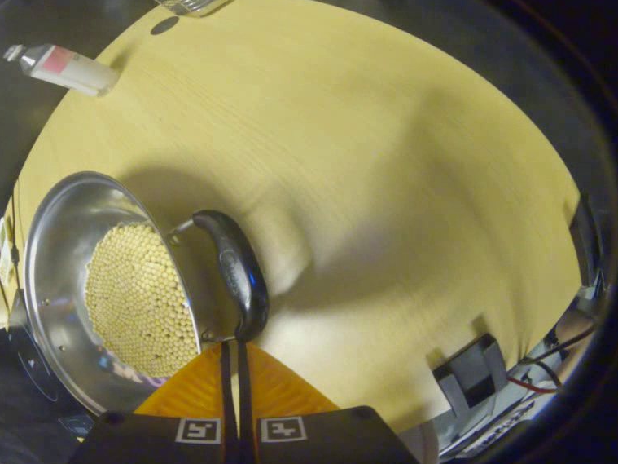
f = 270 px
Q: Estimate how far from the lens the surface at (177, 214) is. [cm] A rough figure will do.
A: It's 21cm away.
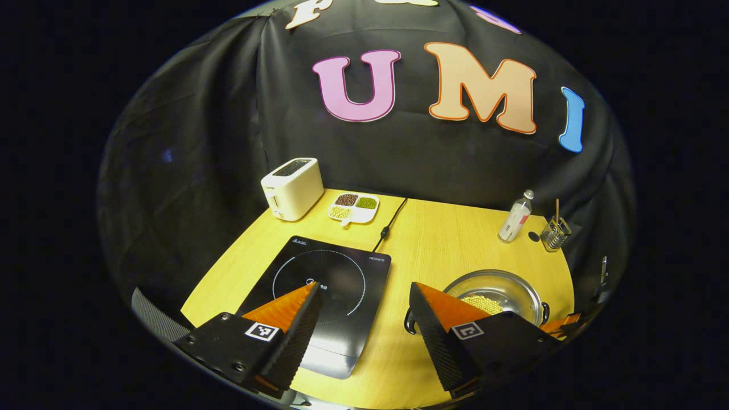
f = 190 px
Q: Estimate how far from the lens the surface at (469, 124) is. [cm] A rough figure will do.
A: It's 40cm away.
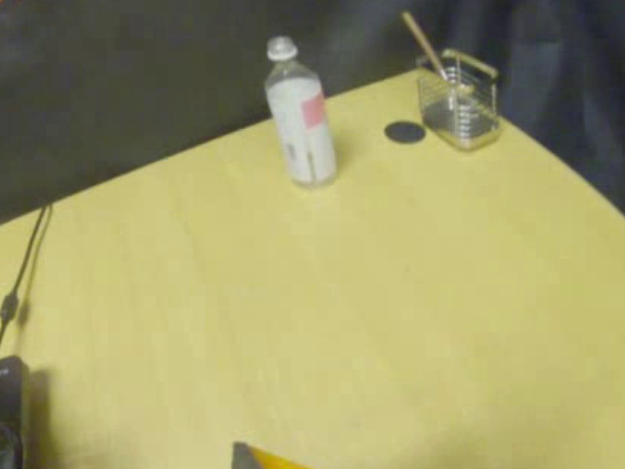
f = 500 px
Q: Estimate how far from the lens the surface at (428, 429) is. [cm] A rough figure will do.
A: It's 36cm away.
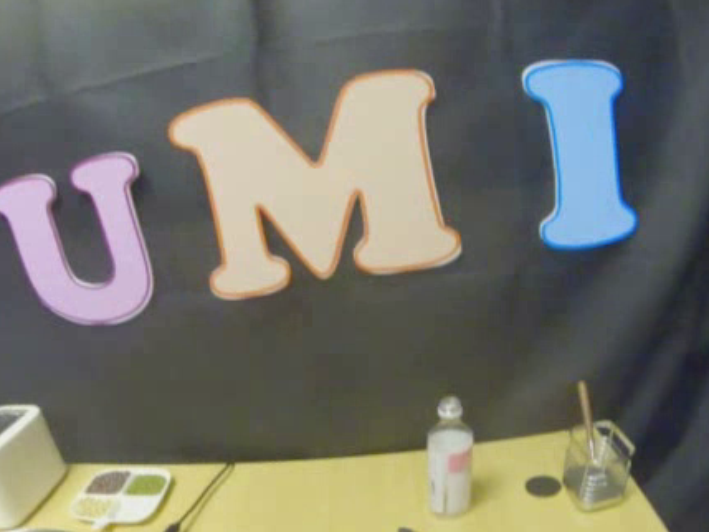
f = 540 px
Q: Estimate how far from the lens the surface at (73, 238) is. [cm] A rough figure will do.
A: It's 74cm away.
